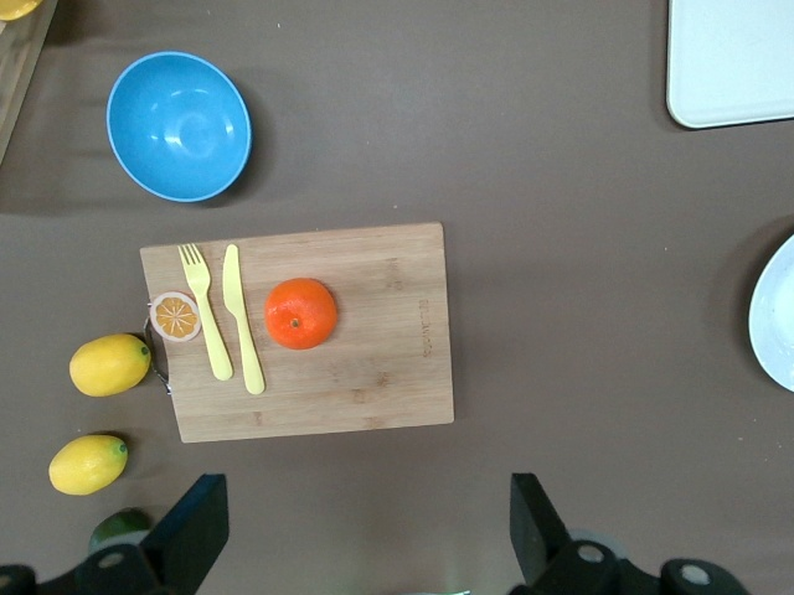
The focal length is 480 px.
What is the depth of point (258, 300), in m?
0.535
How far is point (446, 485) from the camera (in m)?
0.608
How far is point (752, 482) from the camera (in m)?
0.611
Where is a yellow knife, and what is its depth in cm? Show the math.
Pixel: (232, 282)
Edges: (226, 250), (255, 394)
Size in pixels = √((255 − 226)² + (394 − 250)²) = 147 px
Real size ≈ 16.8 cm
Depth = focal length × real size ÷ size in pixels = 480 × 16.8 ÷ 147 = 54.9 cm
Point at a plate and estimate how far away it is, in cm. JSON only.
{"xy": [773, 296], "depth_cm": 54.0}
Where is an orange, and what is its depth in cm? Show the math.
Pixel: (299, 306)
Edges: (264, 313), (336, 313)
Size in pixels = 336 − 264 = 72 px
Real size ≈ 7.3 cm
Depth = focal length × real size ÷ size in pixels = 480 × 7.3 ÷ 72 = 48.7 cm
